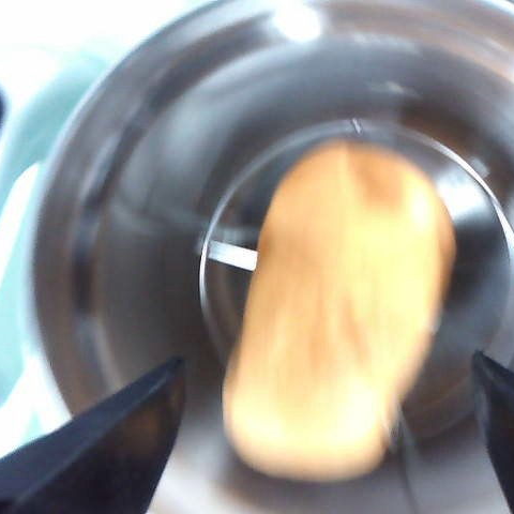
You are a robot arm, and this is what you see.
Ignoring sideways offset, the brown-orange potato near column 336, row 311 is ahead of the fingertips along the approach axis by 1.0 centimeters.
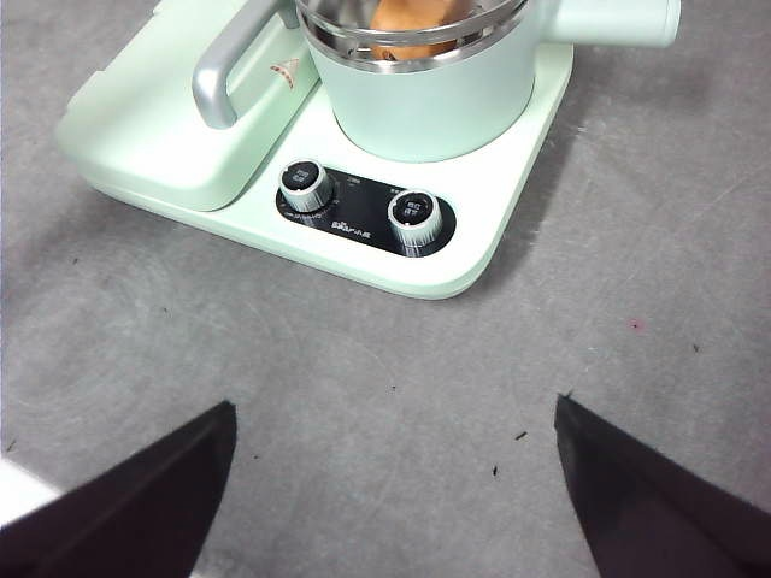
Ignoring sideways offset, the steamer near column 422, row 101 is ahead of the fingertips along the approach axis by 24.9 centimeters.
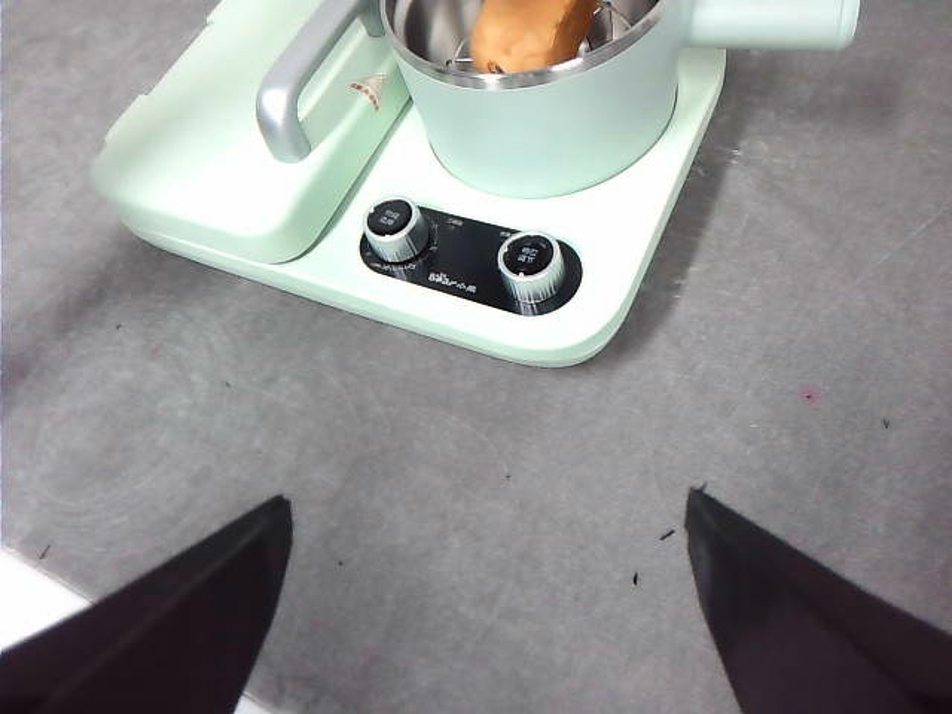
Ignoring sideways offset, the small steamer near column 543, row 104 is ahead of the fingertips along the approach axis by 24.2 centimeters.
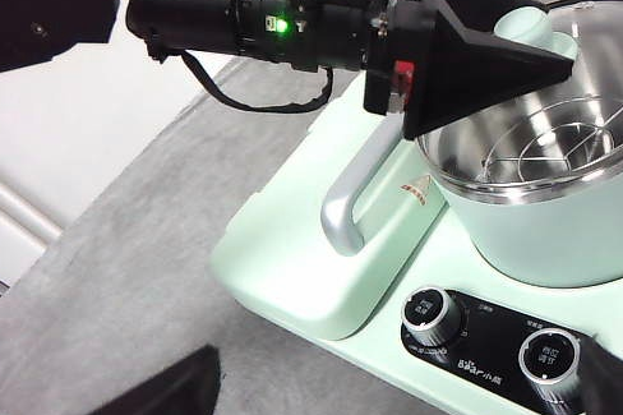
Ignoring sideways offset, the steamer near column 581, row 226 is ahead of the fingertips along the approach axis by 17.3 centimeters.
